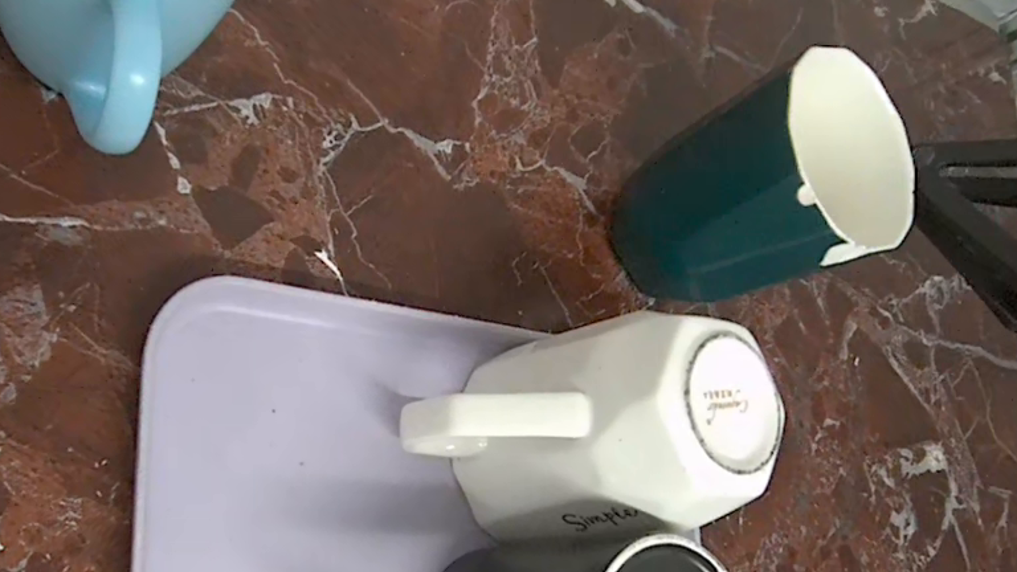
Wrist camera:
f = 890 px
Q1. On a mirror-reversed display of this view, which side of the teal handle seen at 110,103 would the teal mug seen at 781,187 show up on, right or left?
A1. left

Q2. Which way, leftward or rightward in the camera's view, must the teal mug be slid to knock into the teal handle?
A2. leftward

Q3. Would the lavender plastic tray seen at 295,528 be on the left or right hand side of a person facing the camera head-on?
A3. right

